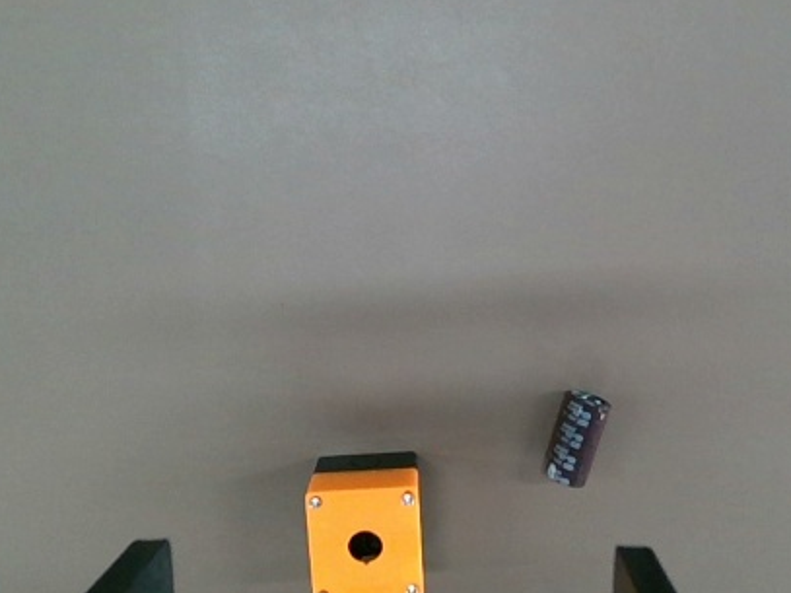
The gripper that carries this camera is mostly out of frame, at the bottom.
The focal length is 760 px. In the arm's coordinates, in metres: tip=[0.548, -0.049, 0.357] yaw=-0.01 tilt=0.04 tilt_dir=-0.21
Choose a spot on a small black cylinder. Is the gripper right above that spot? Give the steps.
Small black cylinder: at (578, 434)
Where the gripper would land: (406, 314)
Error right in the image ≈ 0.115 m
Error up in the image ≈ -0.084 m
Image right, in the arm's axes = (cos(yaw), sin(yaw)) = (cos(-0.01), sin(-0.01)) = (1.000, -0.010)
Image up, in the arm's axes = (-sin(yaw), cos(yaw)) = (0.010, 1.000)
Move = error right · image right + error up · image up = 0.115 · (1.000, -0.010) + (-0.084) · (0.010, 1.000) = (0.114, -0.085) m
Goal = tip + move = (0.548, -0.049) + (0.114, -0.085) = (0.662, -0.134) m
Length of the move = √(0.114² + (-0.085)²) = 0.142 m
Lined up (within 0.02 m)? 0.142 ≥ 0.02, so no
